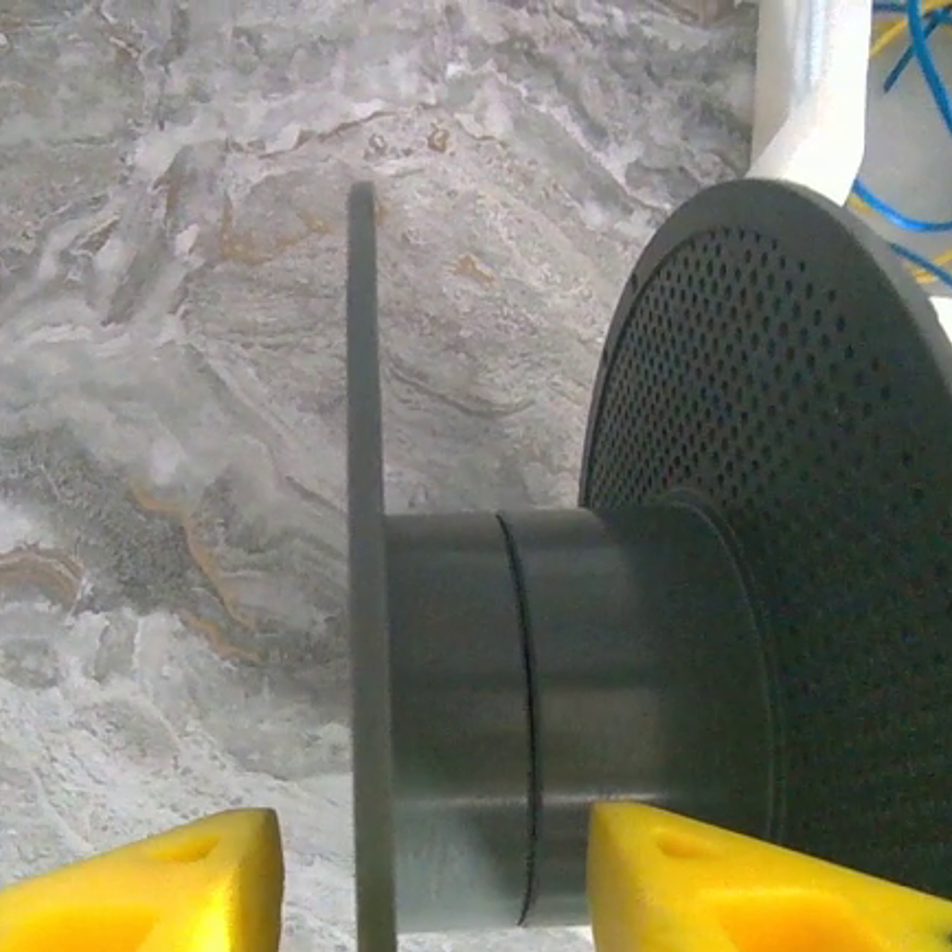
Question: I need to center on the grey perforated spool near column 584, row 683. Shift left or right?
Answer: right

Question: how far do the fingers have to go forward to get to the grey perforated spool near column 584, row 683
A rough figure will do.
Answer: 3 cm

